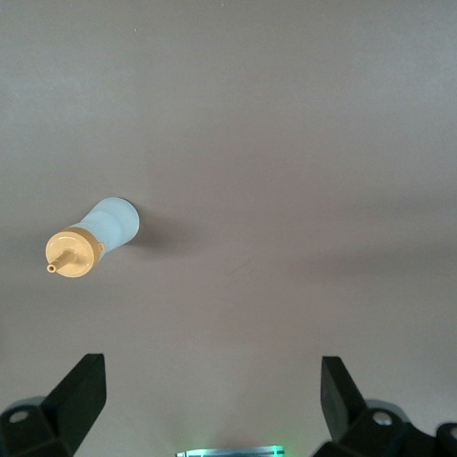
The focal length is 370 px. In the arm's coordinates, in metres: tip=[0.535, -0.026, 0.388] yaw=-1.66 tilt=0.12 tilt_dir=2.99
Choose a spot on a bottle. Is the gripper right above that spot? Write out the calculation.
Bottle: pixel (109, 226)
Going straight down, the gripper lands at: (232, 209)
Error right in the picture ≈ -0.147 m
Error up in the picture ≈ -0.002 m
Picture right, in the arm's axes = (cos(yaw), sin(yaw)) = (cos(-1.66), sin(-1.66)) = (-0.089, -0.996)
Picture up, in the arm's axes = (-sin(yaw), cos(yaw)) = (0.996, -0.089)
Move = error right × picture right + error up × picture up = -0.147 × (-0.089, -0.996) + (-0.002) × (0.996, -0.089) = (0.011, 0.147) m
Target = tip + move = (0.535, -0.026) + (0.011, 0.147) = (0.546, 0.121) m
Distance to move = √(0.011² + 0.147²) = 0.147 m
Lined up (within 0.02 m)? 0.147 ≥ 0.02, so no
